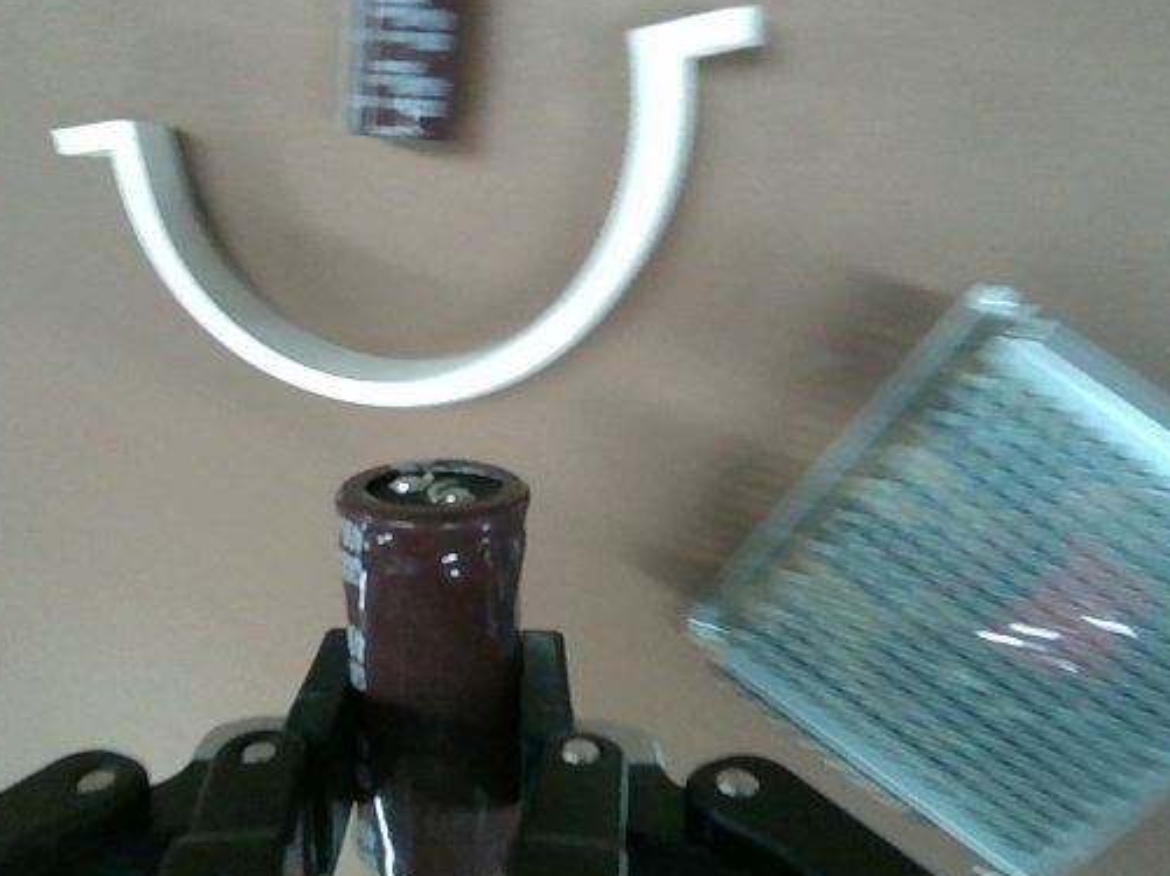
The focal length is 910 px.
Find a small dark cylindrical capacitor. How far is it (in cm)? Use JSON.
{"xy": [430, 531], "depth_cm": 13.3}
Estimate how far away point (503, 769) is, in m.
0.142
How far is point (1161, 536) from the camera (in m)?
0.200
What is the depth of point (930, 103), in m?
0.223
